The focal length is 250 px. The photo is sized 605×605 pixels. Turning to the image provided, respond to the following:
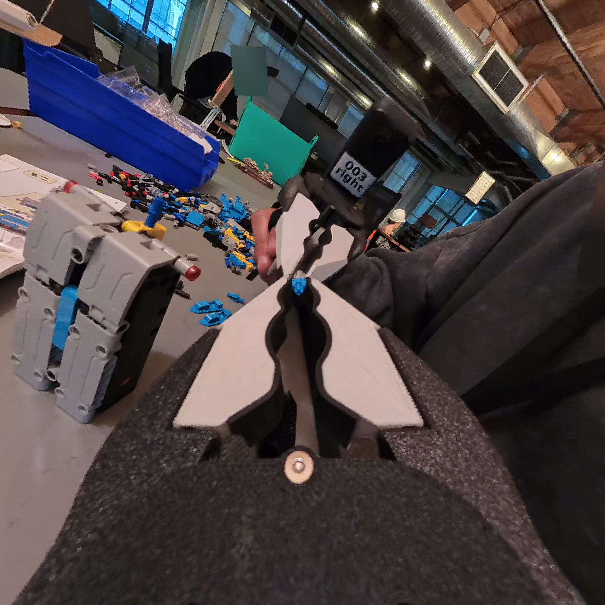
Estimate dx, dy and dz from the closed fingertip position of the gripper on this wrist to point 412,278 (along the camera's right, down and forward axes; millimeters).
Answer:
(174, -23, 249)

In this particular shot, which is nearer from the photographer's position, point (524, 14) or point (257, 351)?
point (257, 351)

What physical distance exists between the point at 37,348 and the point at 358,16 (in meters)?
5.608

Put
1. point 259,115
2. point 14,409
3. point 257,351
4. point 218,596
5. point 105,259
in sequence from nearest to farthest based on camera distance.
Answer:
point 218,596 < point 257,351 < point 105,259 < point 14,409 < point 259,115

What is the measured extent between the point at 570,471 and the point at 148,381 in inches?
12.25

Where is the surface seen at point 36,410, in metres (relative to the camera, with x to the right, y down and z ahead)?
(-0.149, 0.061, 0.142)

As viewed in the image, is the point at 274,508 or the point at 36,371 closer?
the point at 274,508

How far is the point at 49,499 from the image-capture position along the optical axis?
12.0 cm

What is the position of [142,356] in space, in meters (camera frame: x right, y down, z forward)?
(-0.099, 0.034, 0.157)

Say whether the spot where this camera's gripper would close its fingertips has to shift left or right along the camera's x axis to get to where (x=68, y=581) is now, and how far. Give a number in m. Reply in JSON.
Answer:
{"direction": "left", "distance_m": 0.035}

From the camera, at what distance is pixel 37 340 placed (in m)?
0.134

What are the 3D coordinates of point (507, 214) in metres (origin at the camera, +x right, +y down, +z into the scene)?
(0.259, -0.111, 0.320)

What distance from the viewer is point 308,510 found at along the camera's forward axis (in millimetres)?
46

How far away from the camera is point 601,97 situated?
2.517 m

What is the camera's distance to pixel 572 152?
3.591 meters

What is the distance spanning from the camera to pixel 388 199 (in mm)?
1433

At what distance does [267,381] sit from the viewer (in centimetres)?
7.4

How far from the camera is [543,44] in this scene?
2.978m

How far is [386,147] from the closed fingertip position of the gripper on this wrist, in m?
0.152

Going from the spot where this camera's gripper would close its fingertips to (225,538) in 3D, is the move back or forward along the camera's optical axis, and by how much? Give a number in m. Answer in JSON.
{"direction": "back", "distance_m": 0.110}

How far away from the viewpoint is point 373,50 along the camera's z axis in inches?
153.78

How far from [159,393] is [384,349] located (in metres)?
0.070

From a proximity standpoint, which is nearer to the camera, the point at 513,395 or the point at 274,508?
the point at 274,508

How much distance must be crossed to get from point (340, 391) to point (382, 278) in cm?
36.7

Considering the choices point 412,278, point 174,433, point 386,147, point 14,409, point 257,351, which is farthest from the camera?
point 412,278

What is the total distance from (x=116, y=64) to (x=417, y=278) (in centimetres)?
593.1

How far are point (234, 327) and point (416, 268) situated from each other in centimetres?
37.9
